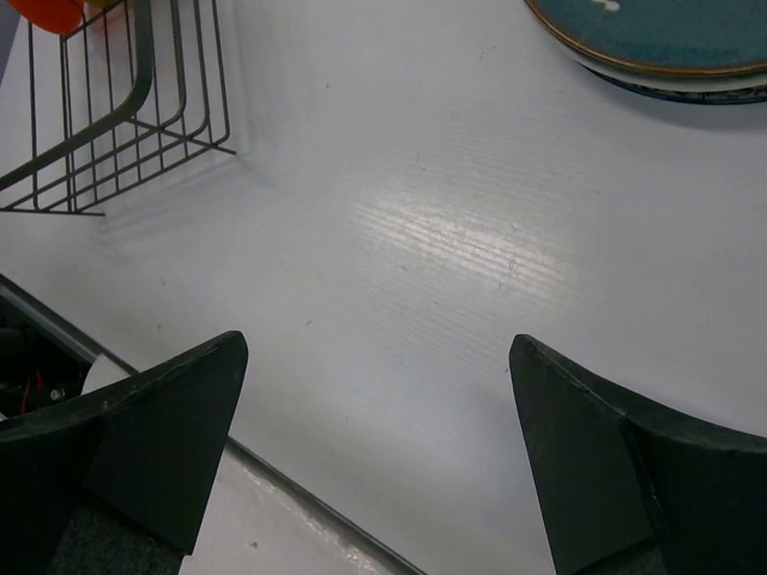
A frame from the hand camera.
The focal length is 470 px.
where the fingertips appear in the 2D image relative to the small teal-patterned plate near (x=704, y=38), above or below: below
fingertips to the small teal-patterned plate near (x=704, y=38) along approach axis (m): 0.15
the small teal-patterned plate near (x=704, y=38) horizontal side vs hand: right
